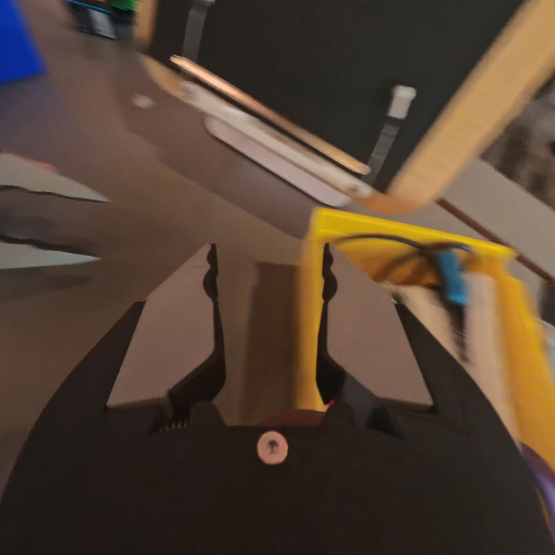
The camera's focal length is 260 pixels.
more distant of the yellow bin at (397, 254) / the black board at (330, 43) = The yellow bin
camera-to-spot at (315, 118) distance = 252mm
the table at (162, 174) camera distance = 316mm
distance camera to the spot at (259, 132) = 254mm
